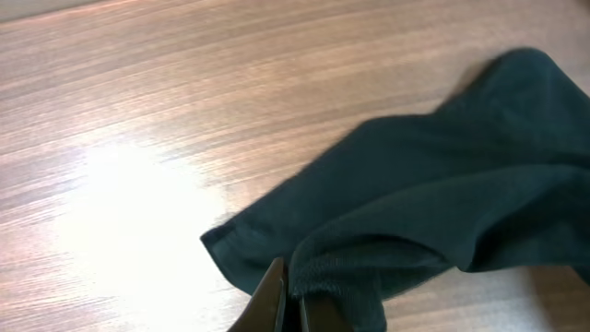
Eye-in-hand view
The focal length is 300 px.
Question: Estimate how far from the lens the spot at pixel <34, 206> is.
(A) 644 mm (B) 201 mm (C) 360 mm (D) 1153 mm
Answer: C

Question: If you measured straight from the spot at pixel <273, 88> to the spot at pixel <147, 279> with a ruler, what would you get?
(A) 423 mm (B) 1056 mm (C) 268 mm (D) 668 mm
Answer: C

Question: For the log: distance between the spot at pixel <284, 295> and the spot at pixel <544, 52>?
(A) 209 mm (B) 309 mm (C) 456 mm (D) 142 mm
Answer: C

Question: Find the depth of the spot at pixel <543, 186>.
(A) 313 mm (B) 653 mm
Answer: A

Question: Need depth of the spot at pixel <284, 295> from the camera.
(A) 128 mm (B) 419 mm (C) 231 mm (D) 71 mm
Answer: D

